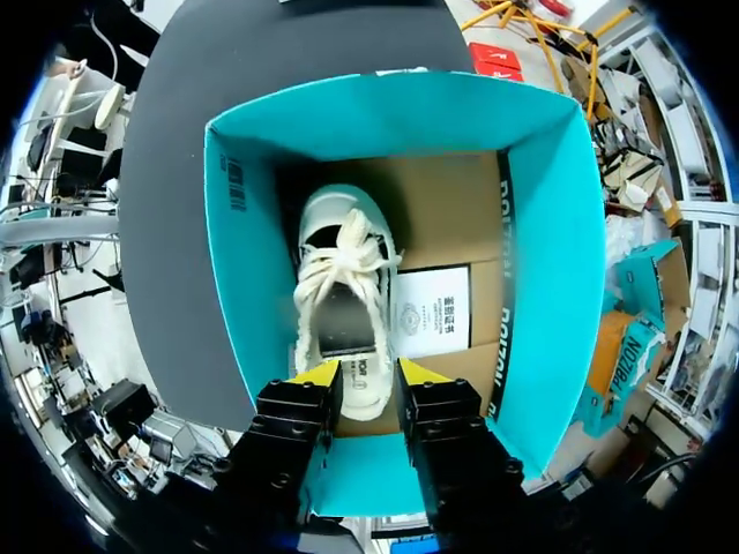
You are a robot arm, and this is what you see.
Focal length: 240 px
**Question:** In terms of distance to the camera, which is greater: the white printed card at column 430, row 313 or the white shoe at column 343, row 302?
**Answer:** Probably the white printed card.

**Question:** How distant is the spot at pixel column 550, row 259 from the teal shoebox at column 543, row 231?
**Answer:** About 2.9 centimeters, straight-line.

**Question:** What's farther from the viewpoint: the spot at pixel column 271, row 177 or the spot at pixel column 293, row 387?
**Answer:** Probably the spot at pixel column 271, row 177.

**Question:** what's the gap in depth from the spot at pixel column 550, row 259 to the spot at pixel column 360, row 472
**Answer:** 5.7 centimeters farther.

